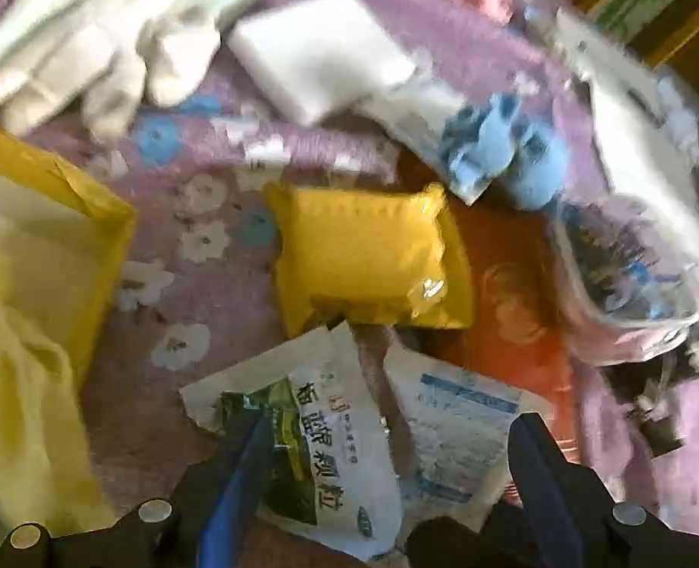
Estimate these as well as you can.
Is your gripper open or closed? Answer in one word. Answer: Open
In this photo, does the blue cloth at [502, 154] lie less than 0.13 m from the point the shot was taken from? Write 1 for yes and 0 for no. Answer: 0
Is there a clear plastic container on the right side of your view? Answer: Yes, there is a clear plastic container on the right.
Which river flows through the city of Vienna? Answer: The Danube
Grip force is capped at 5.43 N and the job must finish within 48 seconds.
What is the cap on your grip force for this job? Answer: 5.43 N
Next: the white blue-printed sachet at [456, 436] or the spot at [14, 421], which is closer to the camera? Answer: spot at [14, 421]
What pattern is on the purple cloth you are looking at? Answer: White and blue flowers
